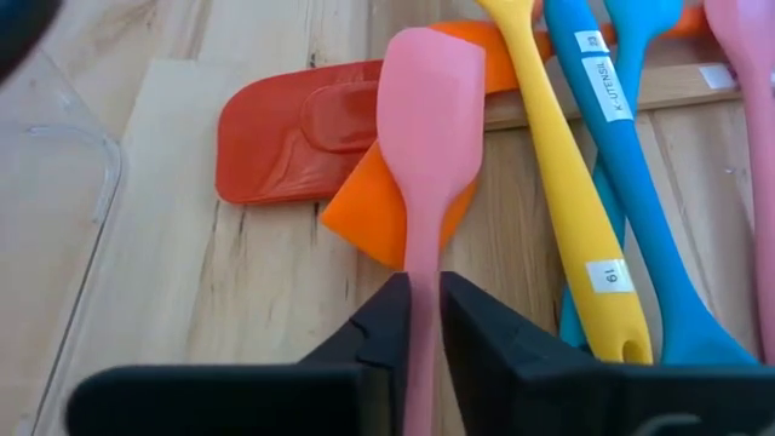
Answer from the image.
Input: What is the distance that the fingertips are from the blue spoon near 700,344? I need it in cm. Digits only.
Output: 8.1
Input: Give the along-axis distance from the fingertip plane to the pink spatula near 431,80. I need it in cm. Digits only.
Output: 4.5
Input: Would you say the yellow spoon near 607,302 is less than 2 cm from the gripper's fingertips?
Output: Nope.
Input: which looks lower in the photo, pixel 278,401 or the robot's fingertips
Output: Pixel 278,401.
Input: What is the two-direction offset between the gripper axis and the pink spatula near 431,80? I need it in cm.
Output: right: 0.4 / up: 5.5
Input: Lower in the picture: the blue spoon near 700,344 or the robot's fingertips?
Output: The blue spoon near 700,344.
